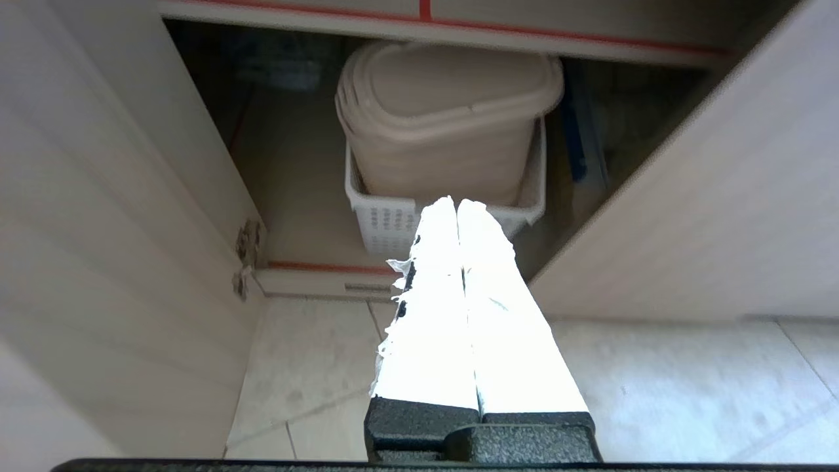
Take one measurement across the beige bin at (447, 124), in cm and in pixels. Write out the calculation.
Real size: about 22.5 cm
Edges: (338, 115), (532, 131)
Apparent size = sqrt((532 - 338)^2 + (131 - 115)^2) = 195 px
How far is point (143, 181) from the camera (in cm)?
34.8
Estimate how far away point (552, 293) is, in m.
0.628
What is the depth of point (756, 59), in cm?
23.8
